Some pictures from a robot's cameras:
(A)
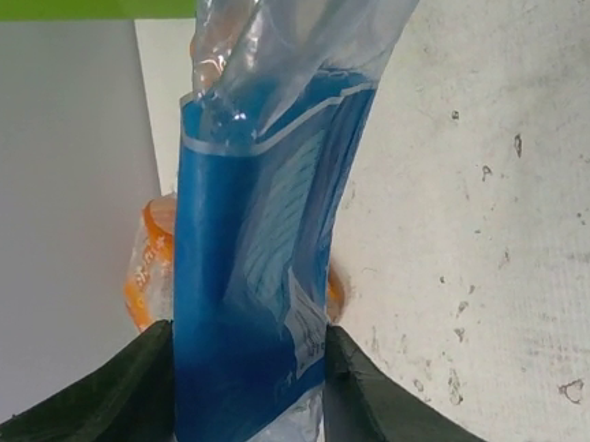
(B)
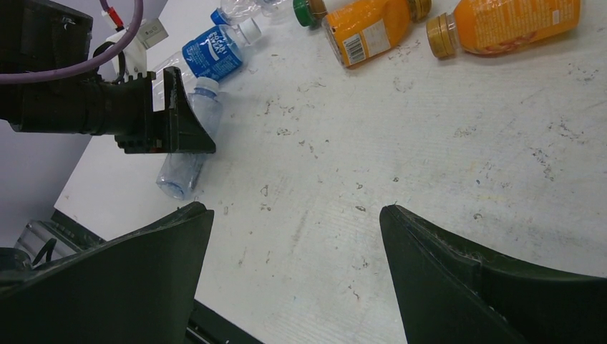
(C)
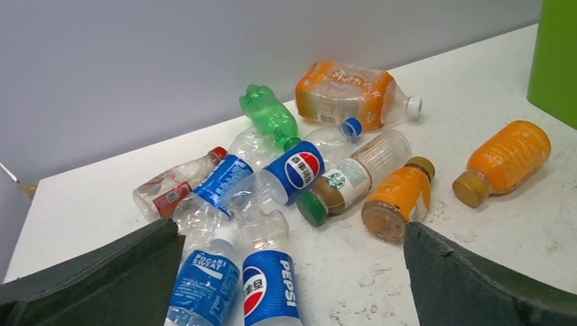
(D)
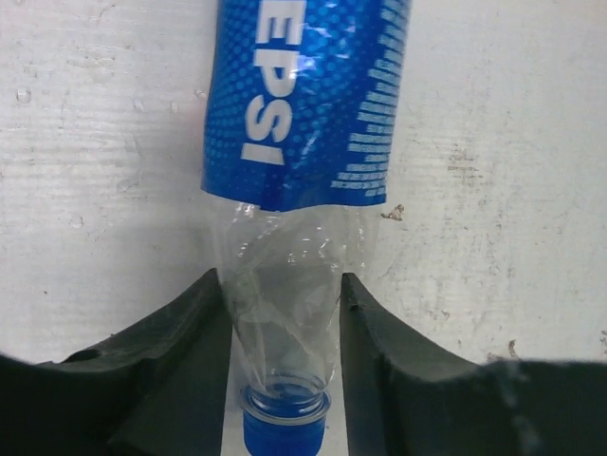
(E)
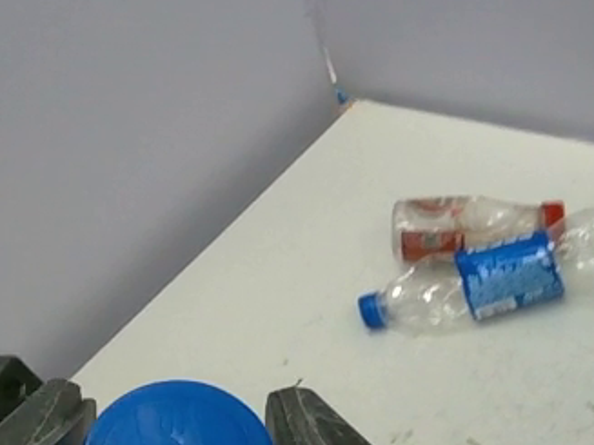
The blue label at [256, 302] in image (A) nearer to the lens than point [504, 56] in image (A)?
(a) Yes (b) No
(a)
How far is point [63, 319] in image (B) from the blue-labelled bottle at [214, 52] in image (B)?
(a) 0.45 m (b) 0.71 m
(a)
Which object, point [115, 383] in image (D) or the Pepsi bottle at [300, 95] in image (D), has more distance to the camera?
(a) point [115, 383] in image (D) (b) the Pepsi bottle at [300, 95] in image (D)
(b)
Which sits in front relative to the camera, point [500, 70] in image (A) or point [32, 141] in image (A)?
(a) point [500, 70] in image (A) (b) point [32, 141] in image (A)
(a)
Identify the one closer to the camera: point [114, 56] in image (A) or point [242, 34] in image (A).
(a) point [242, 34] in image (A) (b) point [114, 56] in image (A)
(a)
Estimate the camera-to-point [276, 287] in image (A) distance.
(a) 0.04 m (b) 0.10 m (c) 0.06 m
(b)
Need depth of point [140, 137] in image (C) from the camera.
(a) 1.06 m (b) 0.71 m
(b)
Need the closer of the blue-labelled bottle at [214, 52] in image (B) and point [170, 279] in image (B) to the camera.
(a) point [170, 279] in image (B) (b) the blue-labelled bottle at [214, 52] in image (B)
(a)
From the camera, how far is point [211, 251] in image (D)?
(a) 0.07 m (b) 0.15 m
(b)
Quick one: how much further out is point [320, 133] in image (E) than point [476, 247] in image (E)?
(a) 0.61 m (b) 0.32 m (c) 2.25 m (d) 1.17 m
(b)
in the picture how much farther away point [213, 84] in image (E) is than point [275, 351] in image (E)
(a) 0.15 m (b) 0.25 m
(a)
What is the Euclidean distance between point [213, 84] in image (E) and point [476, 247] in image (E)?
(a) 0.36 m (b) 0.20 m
(a)
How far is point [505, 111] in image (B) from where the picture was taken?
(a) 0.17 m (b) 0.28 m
(b)
